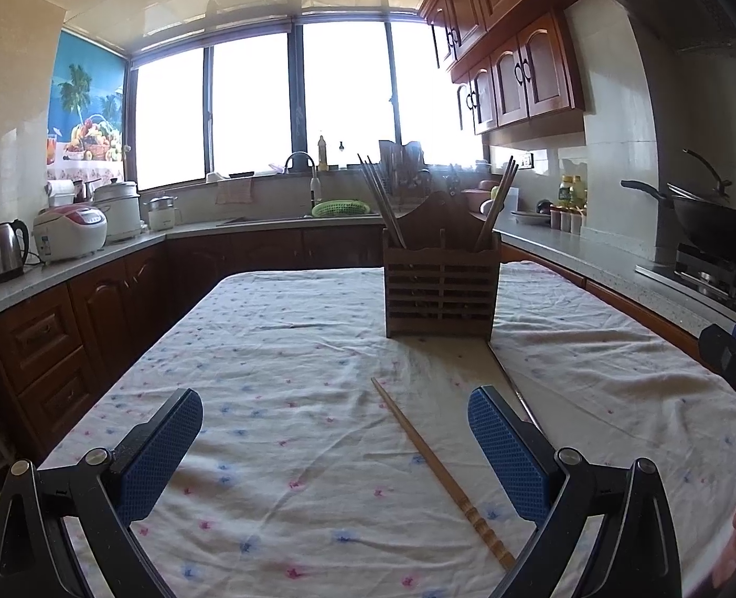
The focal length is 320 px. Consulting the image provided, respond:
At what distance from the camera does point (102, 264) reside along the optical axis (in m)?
0.892

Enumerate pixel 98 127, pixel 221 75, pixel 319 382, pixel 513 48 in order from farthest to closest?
pixel 221 75 > pixel 98 127 > pixel 513 48 > pixel 319 382

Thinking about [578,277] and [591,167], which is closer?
[578,277]

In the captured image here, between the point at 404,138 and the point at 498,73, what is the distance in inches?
35.32

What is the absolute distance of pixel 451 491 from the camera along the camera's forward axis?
0.614 ft

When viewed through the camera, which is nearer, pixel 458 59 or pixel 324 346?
pixel 324 346

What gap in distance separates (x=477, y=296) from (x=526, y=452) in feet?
1.100

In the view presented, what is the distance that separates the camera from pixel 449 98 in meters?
1.887

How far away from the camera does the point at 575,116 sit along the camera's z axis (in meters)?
0.878

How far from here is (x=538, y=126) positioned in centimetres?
118.1

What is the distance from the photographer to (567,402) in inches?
10.45

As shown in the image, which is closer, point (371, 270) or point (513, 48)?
point (371, 270)

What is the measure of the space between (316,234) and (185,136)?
1.419m

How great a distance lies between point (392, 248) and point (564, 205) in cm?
127.2

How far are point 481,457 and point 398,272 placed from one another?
0.782ft

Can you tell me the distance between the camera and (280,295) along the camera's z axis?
0.583 meters

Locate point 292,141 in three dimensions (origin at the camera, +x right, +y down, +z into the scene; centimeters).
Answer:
(-47.9, -105.3, 193.7)

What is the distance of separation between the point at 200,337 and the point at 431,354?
12.16 inches

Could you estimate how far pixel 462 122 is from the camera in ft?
5.849

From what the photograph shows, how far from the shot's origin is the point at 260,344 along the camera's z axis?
390 millimetres

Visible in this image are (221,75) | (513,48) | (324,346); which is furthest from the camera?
(221,75)

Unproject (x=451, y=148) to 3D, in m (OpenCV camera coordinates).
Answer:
(0.603, -1.039, 2.036)

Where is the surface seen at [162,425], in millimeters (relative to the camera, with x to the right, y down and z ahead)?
(-57, 37, 73)
